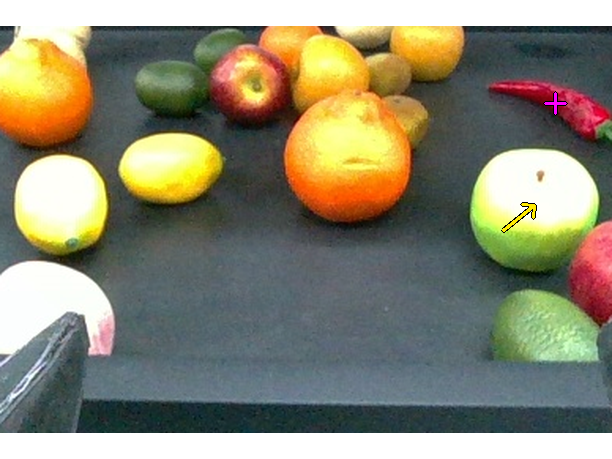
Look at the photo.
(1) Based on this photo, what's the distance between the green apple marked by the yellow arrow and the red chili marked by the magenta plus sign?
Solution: 30.4 centimetres
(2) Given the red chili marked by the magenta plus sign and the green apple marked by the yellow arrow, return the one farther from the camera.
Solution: the red chili
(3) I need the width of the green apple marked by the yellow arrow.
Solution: 8.3 centimetres
